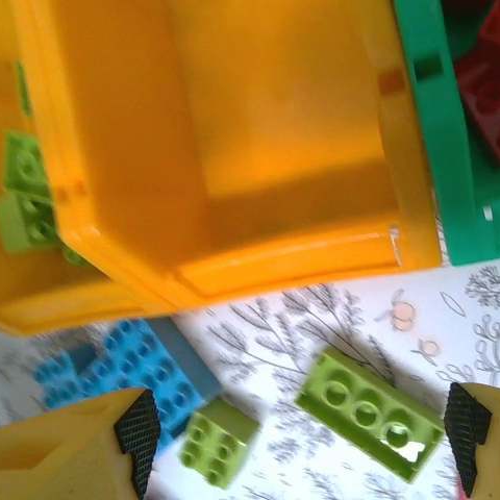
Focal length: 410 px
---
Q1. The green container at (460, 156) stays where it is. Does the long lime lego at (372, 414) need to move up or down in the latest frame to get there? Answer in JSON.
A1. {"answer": "up"}

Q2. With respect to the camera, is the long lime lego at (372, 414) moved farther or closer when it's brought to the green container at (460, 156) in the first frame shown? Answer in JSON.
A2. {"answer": "closer"}

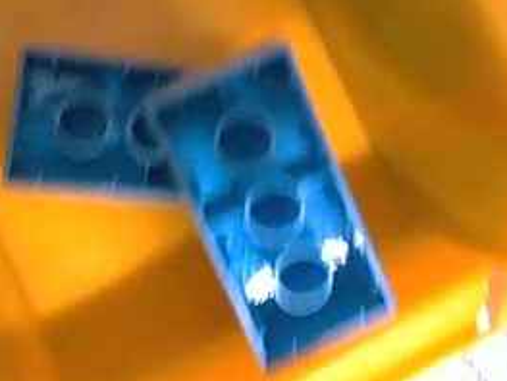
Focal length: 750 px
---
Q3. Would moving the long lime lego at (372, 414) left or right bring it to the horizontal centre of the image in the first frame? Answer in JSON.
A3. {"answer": "left"}

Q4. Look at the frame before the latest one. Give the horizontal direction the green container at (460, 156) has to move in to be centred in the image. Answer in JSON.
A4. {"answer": "left"}

